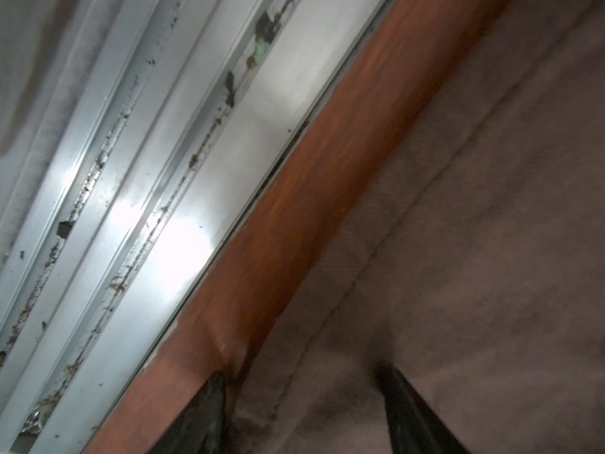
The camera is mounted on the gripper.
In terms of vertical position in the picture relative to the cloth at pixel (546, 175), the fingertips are further down.
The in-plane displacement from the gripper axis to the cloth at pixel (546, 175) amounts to 7.1 centimetres right and 6.8 centimetres up.
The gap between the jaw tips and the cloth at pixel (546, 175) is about 9.9 centimetres.
